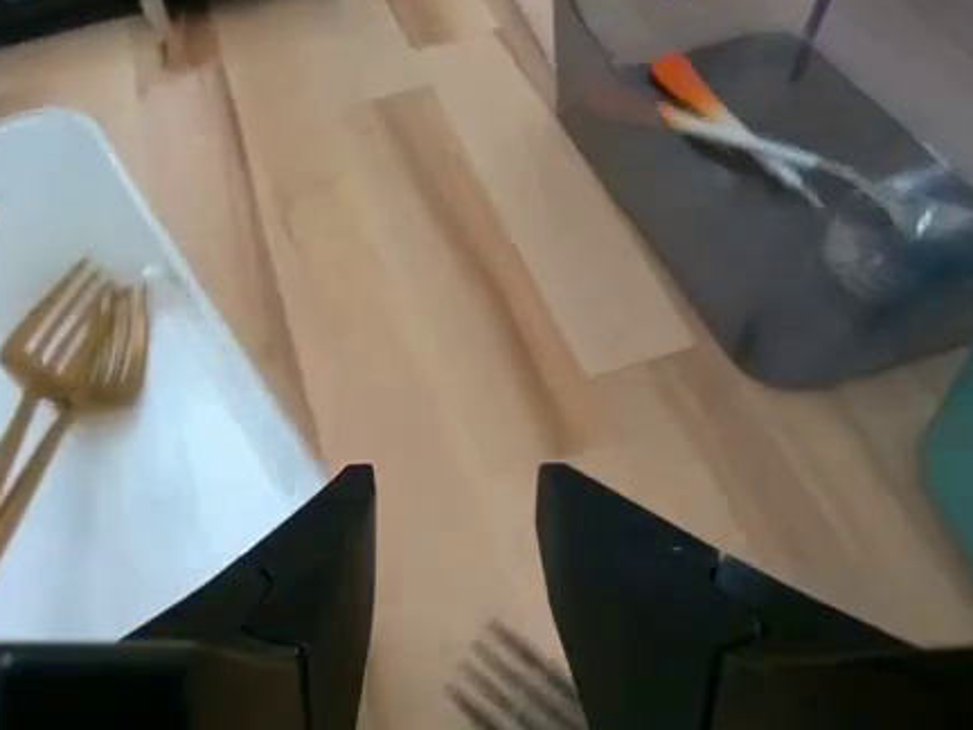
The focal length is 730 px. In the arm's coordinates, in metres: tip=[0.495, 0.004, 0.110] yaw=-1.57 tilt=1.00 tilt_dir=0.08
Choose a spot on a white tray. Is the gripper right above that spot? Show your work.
White tray: pixel (167, 438)
Going straight down, the gripper lands at: (484, 676)
Error right in the picture ≈ -0.102 m
Error up in the picture ≈ 0.078 m
Picture right, in the arm's axes = (cos(yaw), sin(yaw)) = (cos(-1.57), sin(-1.57)) = (0.001, -1.000)
Picture up, in the arm's axes = (-sin(yaw), cos(yaw)) = (1.000, 0.001)
Move = error right × picture right + error up × picture up = -0.102 × (0.001, -1.000) + 0.078 × (1.000, 0.001) = (0.078, 0.102) m
Target = tip + move = (0.495, 0.004) + (0.078, 0.102) = (0.573, 0.106) m
Distance to move = √(0.078² + 0.102²) = 0.128 m
Lined up (within 0.02 m)? 0.128 ≥ 0.02, so no
